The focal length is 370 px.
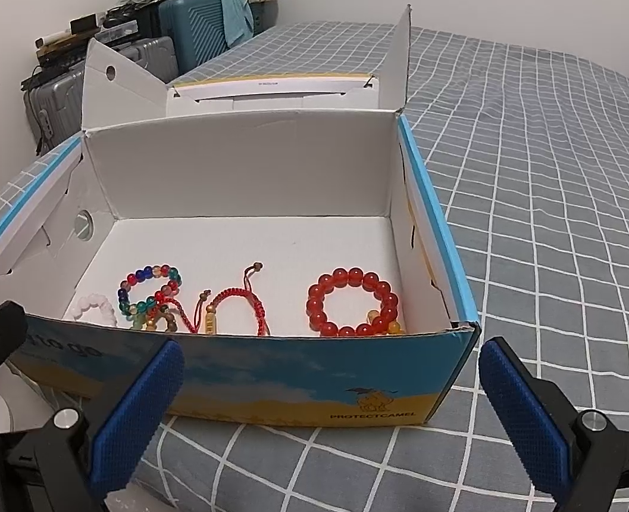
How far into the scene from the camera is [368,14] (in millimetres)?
1096

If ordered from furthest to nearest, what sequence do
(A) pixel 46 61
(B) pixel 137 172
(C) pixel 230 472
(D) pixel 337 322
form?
(A) pixel 46 61, (B) pixel 137 172, (D) pixel 337 322, (C) pixel 230 472

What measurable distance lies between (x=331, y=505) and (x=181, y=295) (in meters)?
0.213

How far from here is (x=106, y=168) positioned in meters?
0.350

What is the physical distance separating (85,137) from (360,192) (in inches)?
11.85

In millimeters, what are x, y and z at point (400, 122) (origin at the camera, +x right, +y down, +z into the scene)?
(73, -115, 294)

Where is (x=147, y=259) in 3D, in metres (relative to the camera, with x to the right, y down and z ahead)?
(-0.171, 0.005, 0.347)

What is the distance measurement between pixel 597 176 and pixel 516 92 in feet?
1.344

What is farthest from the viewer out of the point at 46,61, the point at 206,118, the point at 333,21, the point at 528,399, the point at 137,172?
the point at 333,21

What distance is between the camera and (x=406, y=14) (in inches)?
11.58

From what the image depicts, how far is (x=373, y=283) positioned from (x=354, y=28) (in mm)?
1117

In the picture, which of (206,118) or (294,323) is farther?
(206,118)

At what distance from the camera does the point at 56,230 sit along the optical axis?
290mm

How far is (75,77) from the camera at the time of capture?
67.9 cm

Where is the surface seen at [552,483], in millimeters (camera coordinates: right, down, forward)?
(50, 50, 55)

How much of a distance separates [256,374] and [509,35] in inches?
50.54

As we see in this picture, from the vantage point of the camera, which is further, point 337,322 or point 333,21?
point 333,21

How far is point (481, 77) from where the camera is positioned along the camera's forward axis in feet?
2.654

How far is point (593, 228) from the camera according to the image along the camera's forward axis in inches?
13.70

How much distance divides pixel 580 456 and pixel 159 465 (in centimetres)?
25.6

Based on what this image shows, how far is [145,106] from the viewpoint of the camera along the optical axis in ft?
1.509

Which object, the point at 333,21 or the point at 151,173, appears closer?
the point at 151,173

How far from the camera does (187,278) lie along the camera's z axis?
0.327 m
